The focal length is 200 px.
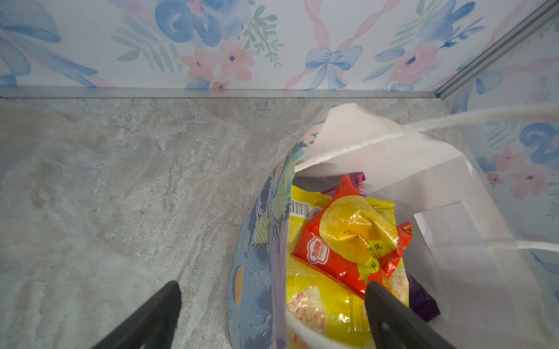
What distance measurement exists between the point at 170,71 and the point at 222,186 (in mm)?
243

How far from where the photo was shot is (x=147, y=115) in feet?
1.213

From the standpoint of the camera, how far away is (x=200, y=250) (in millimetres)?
313

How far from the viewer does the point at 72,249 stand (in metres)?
0.272

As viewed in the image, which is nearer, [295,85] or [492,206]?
[492,206]

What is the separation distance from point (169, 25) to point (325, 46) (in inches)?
12.19

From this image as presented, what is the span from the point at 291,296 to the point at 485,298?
0.529ft

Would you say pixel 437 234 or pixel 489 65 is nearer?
pixel 437 234

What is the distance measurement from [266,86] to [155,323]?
490 millimetres

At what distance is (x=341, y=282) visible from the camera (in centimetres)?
14.3

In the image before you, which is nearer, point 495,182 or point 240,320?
point 240,320

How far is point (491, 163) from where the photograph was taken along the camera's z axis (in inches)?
24.30

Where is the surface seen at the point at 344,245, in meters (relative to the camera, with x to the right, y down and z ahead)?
(0.057, 0.051, 0.160)

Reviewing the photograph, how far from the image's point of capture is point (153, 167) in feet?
1.114

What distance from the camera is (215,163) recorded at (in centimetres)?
37.2

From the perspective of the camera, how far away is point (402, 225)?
16.7cm

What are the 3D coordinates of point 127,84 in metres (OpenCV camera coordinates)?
(-0.295, -0.175, 0.389)
